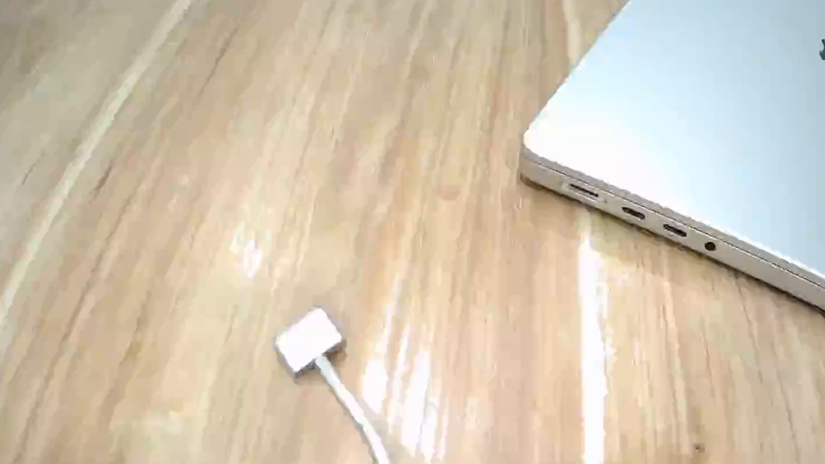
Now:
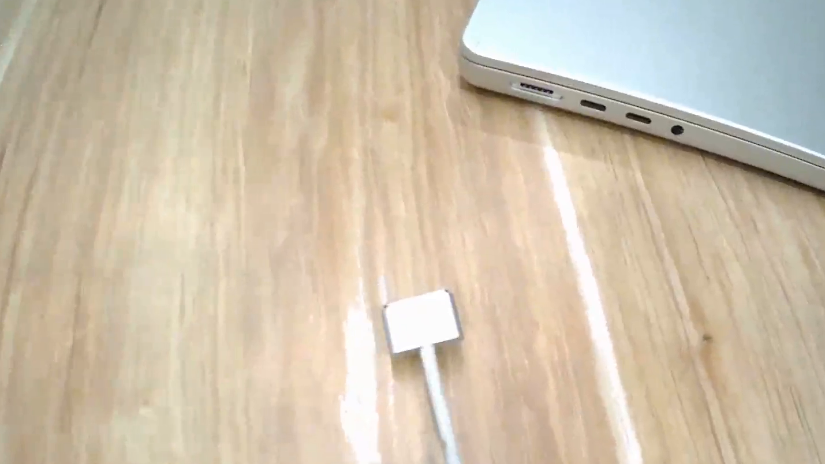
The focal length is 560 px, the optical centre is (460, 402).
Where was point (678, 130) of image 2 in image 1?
[711, 247]
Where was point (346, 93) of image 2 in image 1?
[414, 170]
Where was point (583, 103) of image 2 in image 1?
[624, 209]
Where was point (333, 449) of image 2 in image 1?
out of view
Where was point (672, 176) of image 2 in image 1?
[700, 289]
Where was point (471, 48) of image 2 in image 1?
[529, 145]
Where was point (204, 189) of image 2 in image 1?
[272, 234]
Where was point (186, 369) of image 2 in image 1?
[218, 386]
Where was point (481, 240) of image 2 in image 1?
[502, 321]
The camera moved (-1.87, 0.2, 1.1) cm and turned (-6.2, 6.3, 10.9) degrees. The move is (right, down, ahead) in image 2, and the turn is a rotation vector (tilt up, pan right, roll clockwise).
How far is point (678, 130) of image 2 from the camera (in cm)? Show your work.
Match in image 1: (711, 247)
Lens distortion: too large to triangulate
Depth by eye ≈ 17.0 cm
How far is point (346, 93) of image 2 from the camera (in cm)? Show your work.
Match in image 1: (414, 170)
Lens distortion: too large to triangulate
Depth by eye ≈ 17.8 cm
